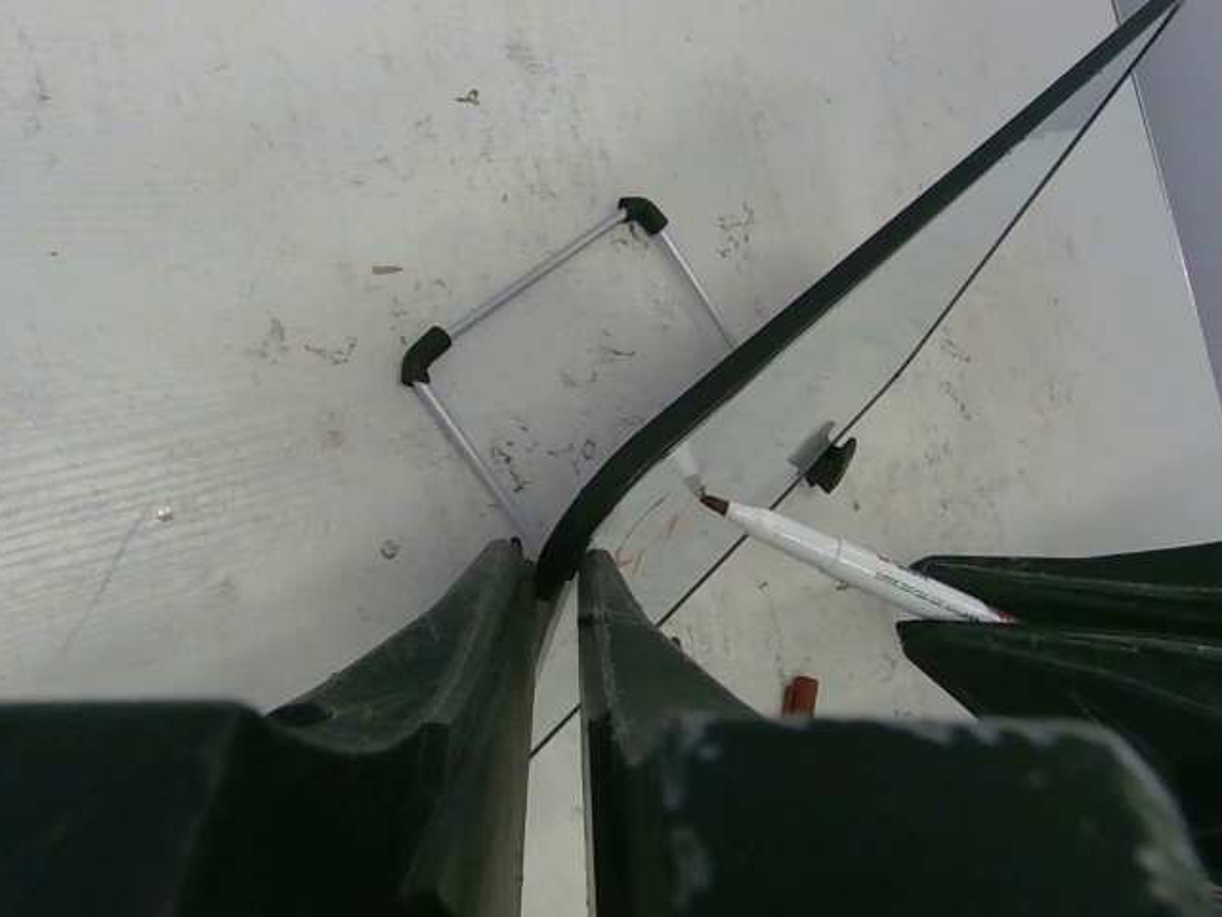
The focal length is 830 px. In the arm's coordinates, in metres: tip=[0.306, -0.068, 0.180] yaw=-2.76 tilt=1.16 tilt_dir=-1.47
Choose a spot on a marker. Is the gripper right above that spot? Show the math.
Marker: pixel (841, 562)
Spot straight below the gripper: (315, 595)
Offset right in the picture ≈ 0.086 m
Offset up in the picture ≈ 0.004 m
Picture right, in the arm's axes = (cos(yaw), sin(yaw)) = (cos(-2.76), sin(-2.76)) = (-0.928, -0.372)
Picture up, in the arm's axes = (-sin(yaw), cos(yaw)) = (0.372, -0.928)
Move = offset right × picture right + offset up × picture up = 0.086 × (-0.928, -0.372) + 0.004 × (0.372, -0.928) = (-0.078, -0.036) m
Target = tip + move = (0.306, -0.068) + (-0.078, -0.036) = (0.228, -0.104) m
Length of the move = √((-0.078)² + (-0.036)²) = 0.086 m
Lined up (within 0.02 m)? 0.086 ≥ 0.02, so no
